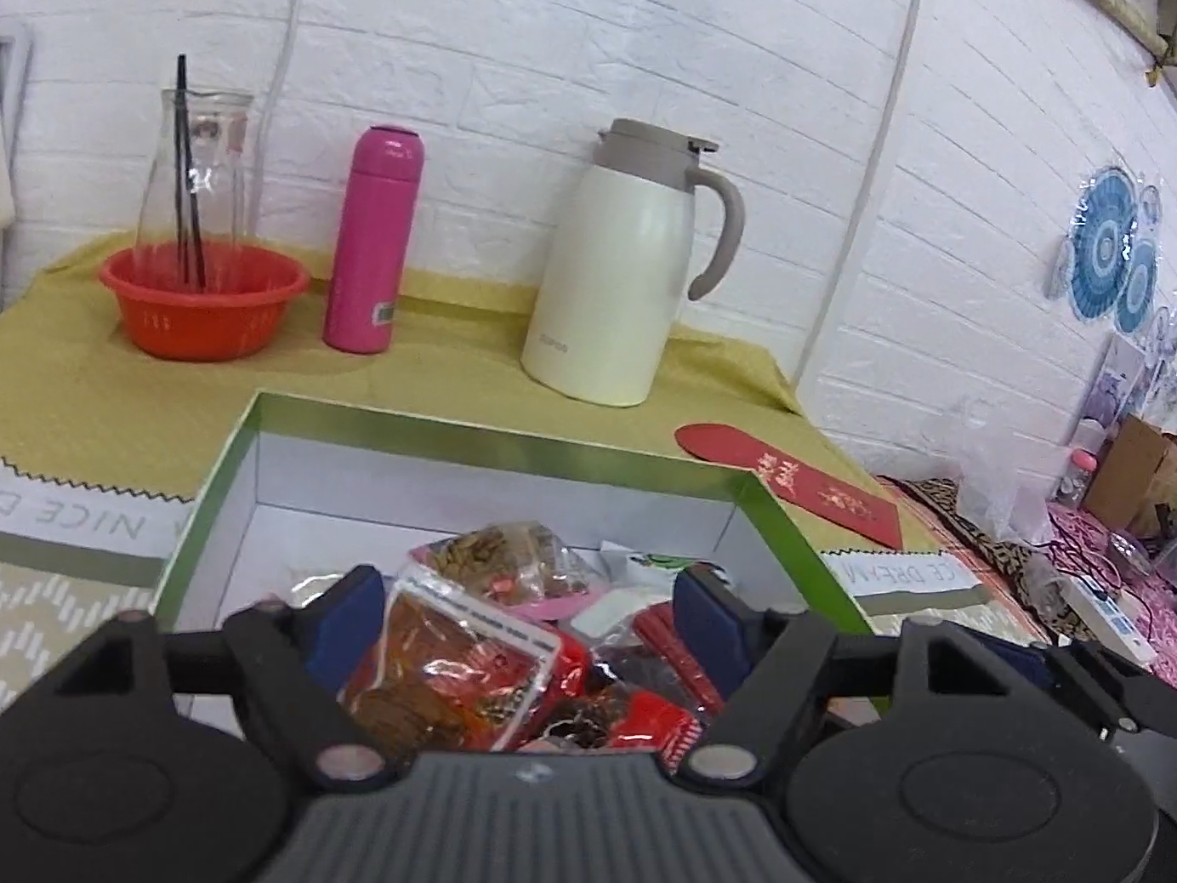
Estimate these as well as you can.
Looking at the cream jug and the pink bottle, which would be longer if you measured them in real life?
the cream jug
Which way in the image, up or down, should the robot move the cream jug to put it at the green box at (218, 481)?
down
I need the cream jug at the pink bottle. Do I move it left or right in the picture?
left
